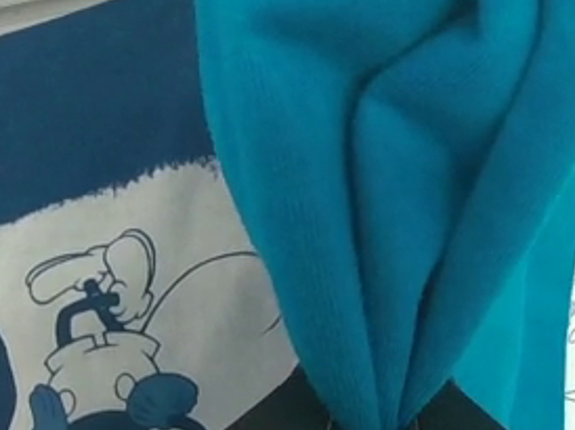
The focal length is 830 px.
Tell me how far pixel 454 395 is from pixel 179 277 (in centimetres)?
21.2

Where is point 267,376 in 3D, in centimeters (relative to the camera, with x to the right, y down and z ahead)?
(-0.7, 5.8, 29.5)

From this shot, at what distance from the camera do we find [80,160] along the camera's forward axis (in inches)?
12.60

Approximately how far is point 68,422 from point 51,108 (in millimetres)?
118

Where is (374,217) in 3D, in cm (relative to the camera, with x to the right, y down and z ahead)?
(1.0, 0.0, 9.6)

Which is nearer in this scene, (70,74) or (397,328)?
(397,328)

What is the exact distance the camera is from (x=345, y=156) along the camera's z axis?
97mm

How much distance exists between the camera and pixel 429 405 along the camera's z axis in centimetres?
9.8

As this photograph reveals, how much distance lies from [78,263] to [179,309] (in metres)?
0.04

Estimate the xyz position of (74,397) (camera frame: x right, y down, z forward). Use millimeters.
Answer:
(-75, 65, 301)

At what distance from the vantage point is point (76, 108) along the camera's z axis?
32.4cm

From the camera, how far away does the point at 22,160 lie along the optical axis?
0.33m

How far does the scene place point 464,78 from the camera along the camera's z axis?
0.10 m

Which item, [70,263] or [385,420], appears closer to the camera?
[385,420]

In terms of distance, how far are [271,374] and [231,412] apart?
0.02m

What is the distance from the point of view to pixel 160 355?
0.30 meters

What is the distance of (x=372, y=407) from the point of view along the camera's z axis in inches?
3.67

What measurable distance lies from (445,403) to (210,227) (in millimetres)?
213

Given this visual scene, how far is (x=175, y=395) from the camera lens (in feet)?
0.97

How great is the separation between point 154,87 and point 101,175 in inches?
1.51

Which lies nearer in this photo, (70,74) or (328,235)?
(328,235)
